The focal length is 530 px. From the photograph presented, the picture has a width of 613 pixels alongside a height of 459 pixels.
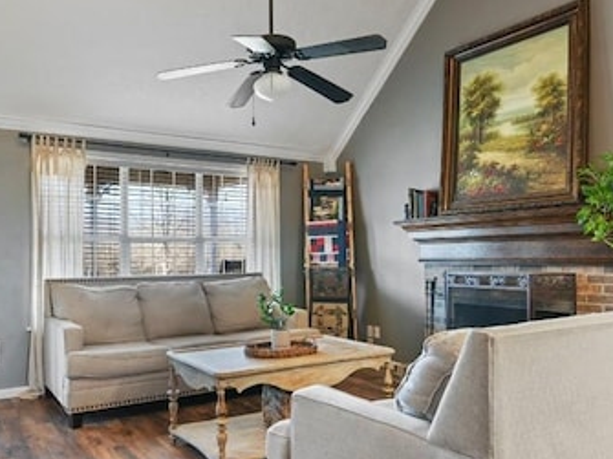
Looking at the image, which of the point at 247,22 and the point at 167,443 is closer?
the point at 167,443

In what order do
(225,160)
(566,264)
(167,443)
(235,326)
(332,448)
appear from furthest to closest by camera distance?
(225,160), (235,326), (566,264), (167,443), (332,448)

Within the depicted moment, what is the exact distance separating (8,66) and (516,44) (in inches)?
155

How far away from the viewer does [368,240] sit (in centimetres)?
580

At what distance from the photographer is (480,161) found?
4.55m

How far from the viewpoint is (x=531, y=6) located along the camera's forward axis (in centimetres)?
434

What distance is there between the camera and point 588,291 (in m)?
3.77

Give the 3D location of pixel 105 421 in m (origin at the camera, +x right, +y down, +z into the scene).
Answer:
(-1.45, 1.38, 3.61)

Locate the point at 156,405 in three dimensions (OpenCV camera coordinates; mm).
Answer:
(-1195, 1393, 4017)

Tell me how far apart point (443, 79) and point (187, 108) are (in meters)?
2.34

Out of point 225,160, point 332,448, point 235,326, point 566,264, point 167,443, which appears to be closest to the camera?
point 332,448

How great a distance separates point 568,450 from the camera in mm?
1398

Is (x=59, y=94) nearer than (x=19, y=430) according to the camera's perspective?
No

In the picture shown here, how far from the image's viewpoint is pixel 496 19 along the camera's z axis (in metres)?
4.57

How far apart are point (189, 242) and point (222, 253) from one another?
0.40 meters

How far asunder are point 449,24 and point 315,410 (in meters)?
4.17

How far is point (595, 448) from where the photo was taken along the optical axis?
147 cm

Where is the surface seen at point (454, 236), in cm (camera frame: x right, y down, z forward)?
(124, 8, 462)

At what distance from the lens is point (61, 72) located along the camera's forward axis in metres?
4.20

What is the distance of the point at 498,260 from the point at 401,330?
4.54 feet

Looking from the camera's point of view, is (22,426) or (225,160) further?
(225,160)

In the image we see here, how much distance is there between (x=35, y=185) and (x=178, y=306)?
5.23ft

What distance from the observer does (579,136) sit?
153 inches
